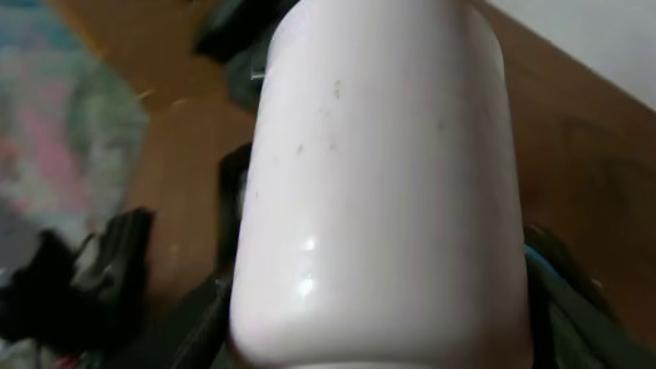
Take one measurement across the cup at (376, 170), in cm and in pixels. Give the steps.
Actual span: about 5.9 cm
Opposite edges: (249, 170), (515, 170)
Apparent span = 515 - 249 = 266 px
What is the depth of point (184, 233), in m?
0.606
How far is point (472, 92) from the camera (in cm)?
8.7
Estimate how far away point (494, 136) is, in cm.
8.8
